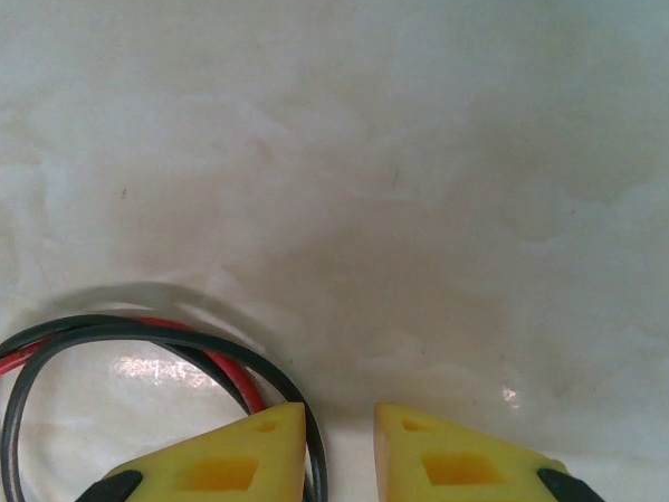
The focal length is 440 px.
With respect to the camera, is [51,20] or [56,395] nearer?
[51,20]

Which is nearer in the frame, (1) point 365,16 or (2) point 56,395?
(1) point 365,16

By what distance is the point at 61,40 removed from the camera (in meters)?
0.085

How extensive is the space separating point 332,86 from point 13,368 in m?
0.097

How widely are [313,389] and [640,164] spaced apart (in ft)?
0.256

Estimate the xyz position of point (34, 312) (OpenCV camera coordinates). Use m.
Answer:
(-0.069, 0.014, 0.100)

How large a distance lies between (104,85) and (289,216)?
4.4 cm

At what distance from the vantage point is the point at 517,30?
0.249 feet

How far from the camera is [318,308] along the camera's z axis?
9.2cm

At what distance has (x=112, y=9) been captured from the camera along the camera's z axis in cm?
8.2

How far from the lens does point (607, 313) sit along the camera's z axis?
0.282 ft

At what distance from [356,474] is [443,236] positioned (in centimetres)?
5.9

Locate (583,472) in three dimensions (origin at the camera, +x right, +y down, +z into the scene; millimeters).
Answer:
(55, 49, 95)

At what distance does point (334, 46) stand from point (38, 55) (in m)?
0.058

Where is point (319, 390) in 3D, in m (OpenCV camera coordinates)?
(-0.003, 0.031, 0.097)

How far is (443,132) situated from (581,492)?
0.061m

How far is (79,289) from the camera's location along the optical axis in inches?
3.82

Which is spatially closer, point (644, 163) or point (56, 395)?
point (644, 163)

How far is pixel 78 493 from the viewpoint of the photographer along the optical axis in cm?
11.1

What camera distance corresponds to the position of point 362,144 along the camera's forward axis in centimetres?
8.3

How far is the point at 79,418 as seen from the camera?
105mm
